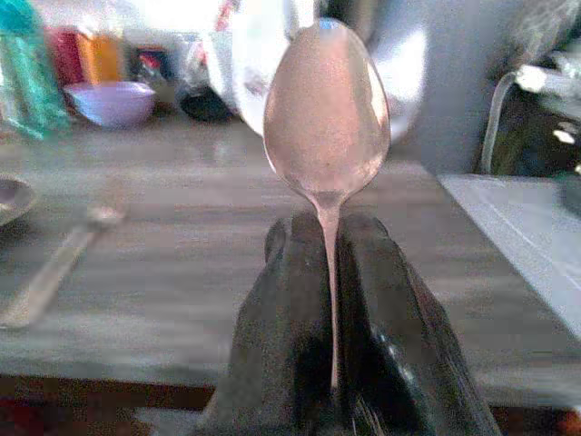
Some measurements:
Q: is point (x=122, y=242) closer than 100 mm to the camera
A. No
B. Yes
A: A. No
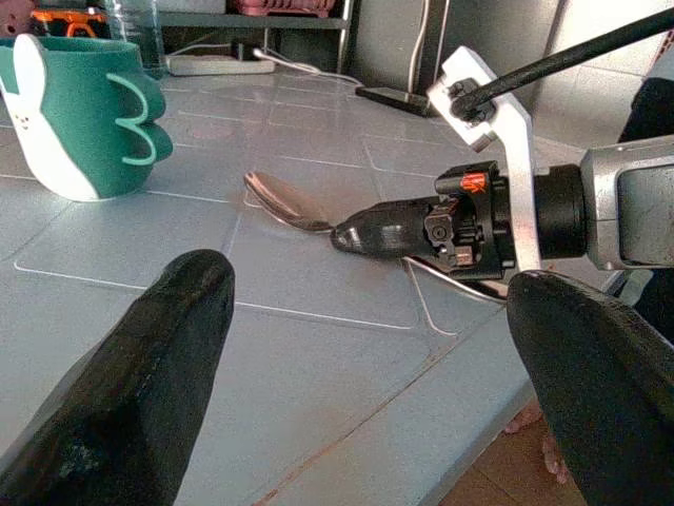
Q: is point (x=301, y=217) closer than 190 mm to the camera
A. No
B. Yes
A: A. No
